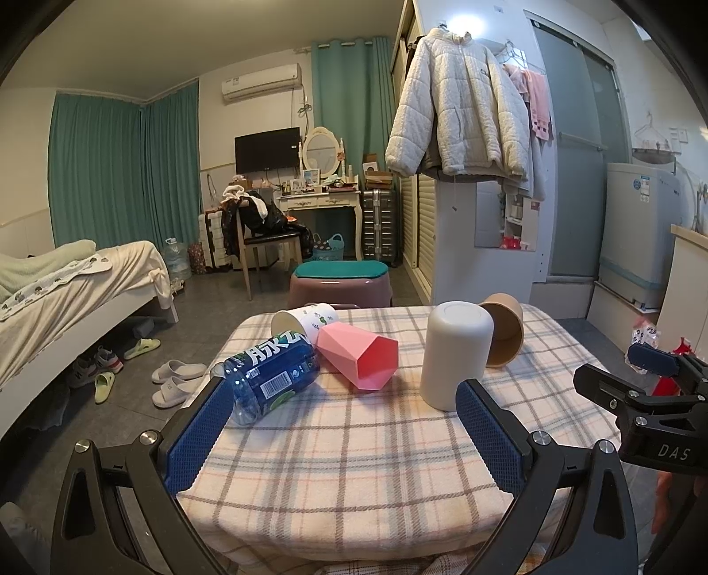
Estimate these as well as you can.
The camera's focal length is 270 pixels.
checking depth order, point 550,162 or point 478,494 nearer the camera? Tell me briefly.
That would be point 478,494.

checking depth order, point 246,300 or point 432,493 nearer the camera? Tell me briefly.
That would be point 432,493.

checking depth order, point 454,197 or point 231,366 nearer the camera? Tell me briefly.
That would be point 231,366.

What distance is point 395,508 from the camera at? Tell me briefly.
About 166 mm.

